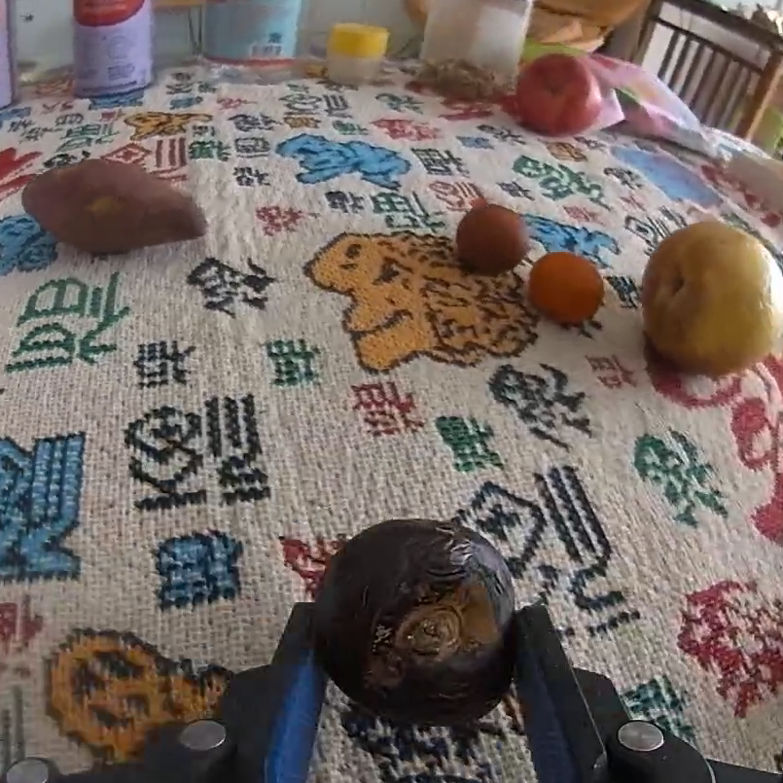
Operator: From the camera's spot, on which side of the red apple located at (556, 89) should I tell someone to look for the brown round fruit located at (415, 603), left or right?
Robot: left
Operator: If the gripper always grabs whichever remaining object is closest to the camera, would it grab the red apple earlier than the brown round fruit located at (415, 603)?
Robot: no
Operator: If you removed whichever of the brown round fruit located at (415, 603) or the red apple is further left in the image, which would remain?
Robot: the red apple
